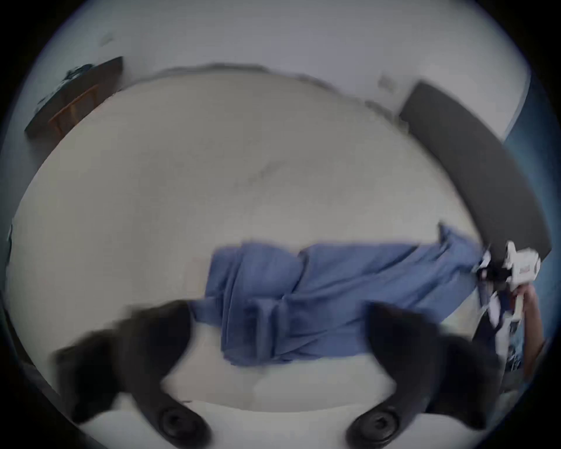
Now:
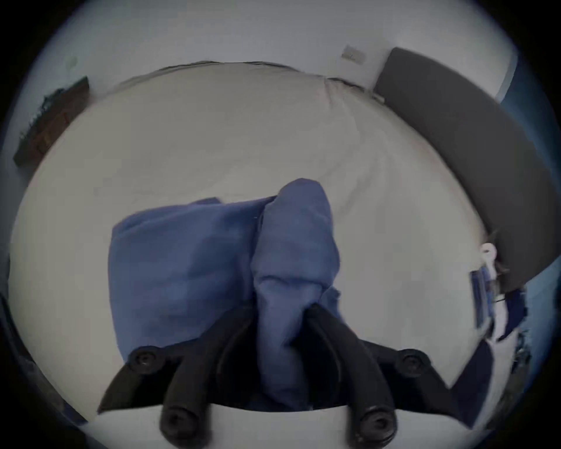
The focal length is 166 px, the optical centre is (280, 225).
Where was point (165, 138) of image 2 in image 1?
[311, 166]
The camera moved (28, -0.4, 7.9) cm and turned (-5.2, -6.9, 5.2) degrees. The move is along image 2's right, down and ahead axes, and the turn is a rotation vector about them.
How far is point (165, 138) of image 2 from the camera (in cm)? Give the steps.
Match in image 1: (311, 166)
Lens distortion: too large to triangulate
Estimated depth ≈ 21.2 cm
